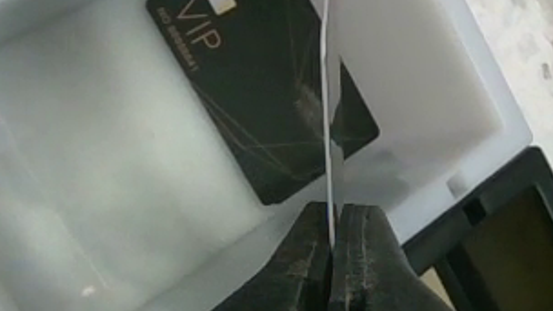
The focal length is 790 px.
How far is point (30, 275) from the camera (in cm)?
25.1
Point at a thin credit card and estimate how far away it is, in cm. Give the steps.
Pixel: (230, 6)
Edge pixels: (201, 99), (319, 31)
Size in the image = √((319 − 201)² + (99 − 31)²) = 136 px
Physical size ≈ 5.3 cm
Distance from the camera = focal length × physical size ÷ size in the image = 790 × 5.3 ÷ 136 = 30.8 cm
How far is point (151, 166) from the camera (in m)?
0.27
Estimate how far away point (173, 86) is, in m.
0.28
